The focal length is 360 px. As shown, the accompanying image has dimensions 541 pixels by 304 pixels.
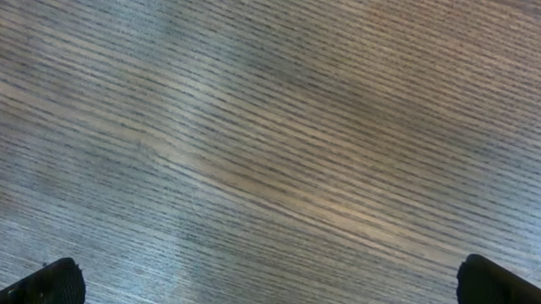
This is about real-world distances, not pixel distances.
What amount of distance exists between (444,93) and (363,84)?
3.0 cm

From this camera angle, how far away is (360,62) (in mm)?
132

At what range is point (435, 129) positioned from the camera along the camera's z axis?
0.439 feet

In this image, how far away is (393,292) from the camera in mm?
144

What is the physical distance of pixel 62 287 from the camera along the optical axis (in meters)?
0.080

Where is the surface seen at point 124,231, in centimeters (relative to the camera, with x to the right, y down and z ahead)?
(-6.1, 3.3, 14.9)

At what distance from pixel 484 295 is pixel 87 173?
0.465 feet

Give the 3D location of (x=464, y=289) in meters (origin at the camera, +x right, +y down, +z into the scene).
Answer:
(0.047, 0.033, 0.086)

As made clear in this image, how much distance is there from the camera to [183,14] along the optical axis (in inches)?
5.30

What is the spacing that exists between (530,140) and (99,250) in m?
0.176

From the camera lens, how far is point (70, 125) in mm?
144

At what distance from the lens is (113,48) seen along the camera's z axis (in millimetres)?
139

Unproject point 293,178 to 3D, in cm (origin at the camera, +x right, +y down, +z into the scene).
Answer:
(0.9, 1.0, 14.0)

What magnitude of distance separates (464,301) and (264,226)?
77 mm

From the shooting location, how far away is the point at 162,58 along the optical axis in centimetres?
13.8

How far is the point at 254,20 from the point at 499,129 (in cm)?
10.0

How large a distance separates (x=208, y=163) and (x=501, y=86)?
4.48 inches

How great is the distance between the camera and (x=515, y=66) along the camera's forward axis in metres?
0.129
